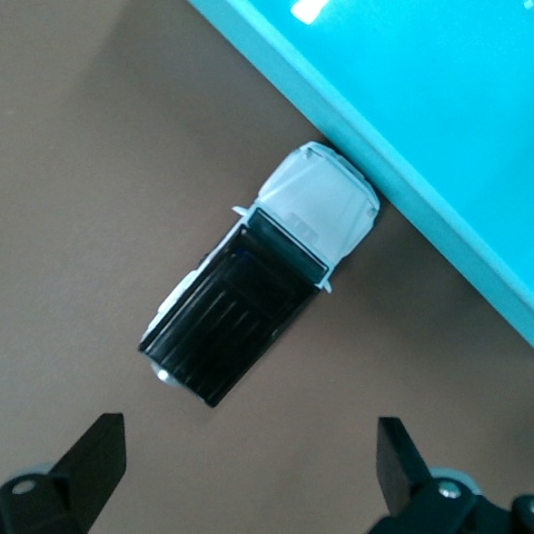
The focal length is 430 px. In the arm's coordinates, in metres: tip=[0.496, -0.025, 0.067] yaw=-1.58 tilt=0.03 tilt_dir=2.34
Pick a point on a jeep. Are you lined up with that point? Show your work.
Jeep: pixel (251, 289)
Where the gripper would land: (264, 360)
Error right in the image ≈ -0.001 m
Error up in the image ≈ 0.048 m
Image right, in the arm's axes = (cos(yaw), sin(yaw)) = (cos(-1.58), sin(-1.58)) = (-0.009, -1.000)
Image up, in the arm's axes = (-sin(yaw), cos(yaw)) = (1.000, -0.009)
Move = error right × image right + error up × image up = -0.001 × (-0.009, -1.000) + 0.048 × (1.000, -0.009) = (0.048, 0.001) m
Goal = tip + move = (0.496, -0.025) + (0.048, 0.001) = (0.544, -0.024) m
Distance to move = √(0.048² + 0.001²) = 0.048 m
Lined up (within 0.02 m)? 0.048 ≥ 0.02, so no
